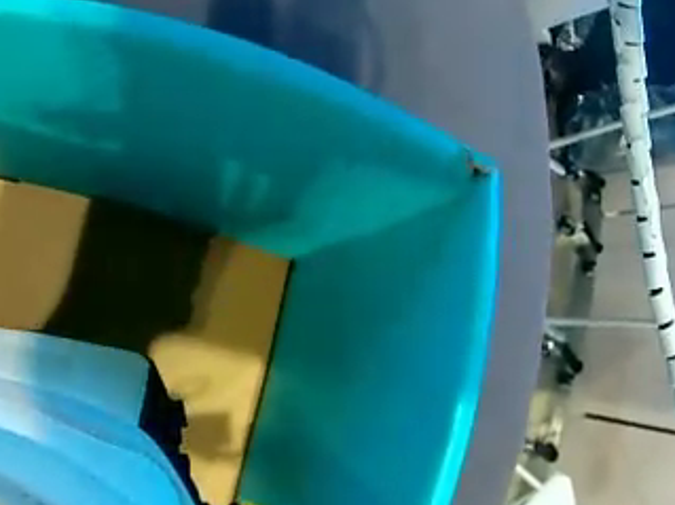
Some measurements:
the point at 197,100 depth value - 10.9 cm
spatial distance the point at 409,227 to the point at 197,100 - 7.8 cm
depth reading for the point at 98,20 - 7.9 cm
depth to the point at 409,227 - 15.0 cm
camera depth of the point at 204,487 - 19.8 cm
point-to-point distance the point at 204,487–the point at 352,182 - 16.7 cm
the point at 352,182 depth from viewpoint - 14.2 cm
